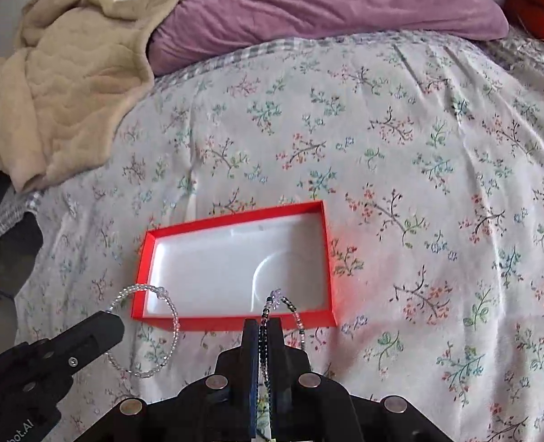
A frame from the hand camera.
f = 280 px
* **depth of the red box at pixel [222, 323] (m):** 0.215
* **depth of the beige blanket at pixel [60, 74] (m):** 0.534
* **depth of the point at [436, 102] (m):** 0.283
